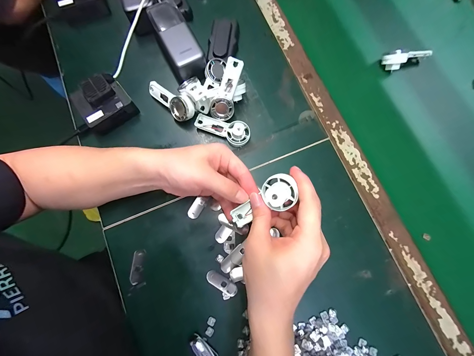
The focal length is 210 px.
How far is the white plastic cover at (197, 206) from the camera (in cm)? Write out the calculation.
Opposite edges: (203, 197), (190, 218)
Actual span ~ 4.0 cm
Apparent span = sqrt((203 - 190)**2 + (218 - 197)**2) = 25 px
Depth = focal length * actual span / apparent span = 210 * 4.0 / 25 = 33.6 cm
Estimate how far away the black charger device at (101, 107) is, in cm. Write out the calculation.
Opposite edges: (87, 78), (118, 126)
Actual span ~ 9.6 cm
Apparent span = sqrt((118 - 87)**2 + (126 - 78)**2) = 57 px
Depth = focal length * actual span / apparent span = 210 * 9.6 / 57 = 35.4 cm
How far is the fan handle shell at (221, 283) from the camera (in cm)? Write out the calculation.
Opposite edges: (207, 272), (236, 293)
Actual span ~ 5.4 cm
Apparent span = sqrt((236 - 207)**2 + (293 - 272)**2) = 36 px
Depth = focal length * actual span / apparent span = 210 * 5.4 / 36 = 31.5 cm
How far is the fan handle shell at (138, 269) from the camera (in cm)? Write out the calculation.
Opposite edges: (139, 249), (135, 285)
Actual span ~ 5.5 cm
Apparent span = sqrt((139 - 135)**2 + (285 - 249)**2) = 36 px
Depth = focal length * actual span / apparent span = 210 * 5.5 / 36 = 32.1 cm
